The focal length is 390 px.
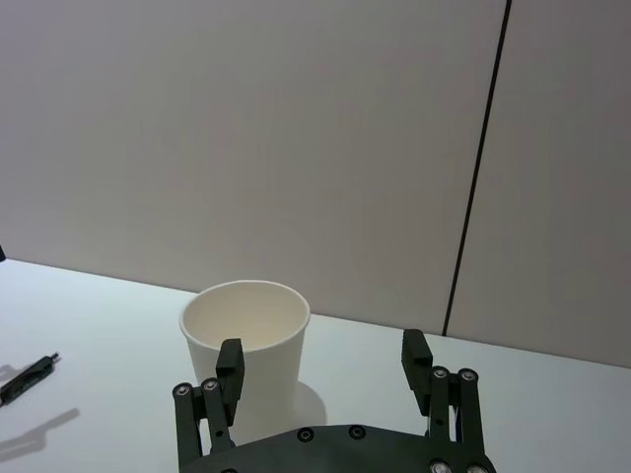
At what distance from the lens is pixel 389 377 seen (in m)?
0.375

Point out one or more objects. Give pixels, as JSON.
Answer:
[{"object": "cup", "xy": [246, 346]}]

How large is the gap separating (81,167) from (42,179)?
0.230ft

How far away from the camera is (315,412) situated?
0.334m

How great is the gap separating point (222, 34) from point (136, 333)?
0.328 meters

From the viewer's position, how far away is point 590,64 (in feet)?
0.986

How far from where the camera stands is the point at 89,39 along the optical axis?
411 millimetres

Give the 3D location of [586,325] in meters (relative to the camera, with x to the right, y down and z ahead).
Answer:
(0.273, 0.089, 0.385)

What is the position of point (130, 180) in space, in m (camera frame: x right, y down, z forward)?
(-0.221, -0.068, 0.468)

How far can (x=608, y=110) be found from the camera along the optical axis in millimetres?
309

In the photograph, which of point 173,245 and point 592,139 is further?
point 173,245

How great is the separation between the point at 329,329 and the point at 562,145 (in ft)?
0.952

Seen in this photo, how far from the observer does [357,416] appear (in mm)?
332

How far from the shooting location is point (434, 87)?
0.340 m

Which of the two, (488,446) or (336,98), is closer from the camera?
(488,446)

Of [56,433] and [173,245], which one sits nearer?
[56,433]

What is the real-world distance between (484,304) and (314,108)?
0.266 meters

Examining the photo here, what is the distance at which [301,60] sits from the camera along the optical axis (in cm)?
36.2
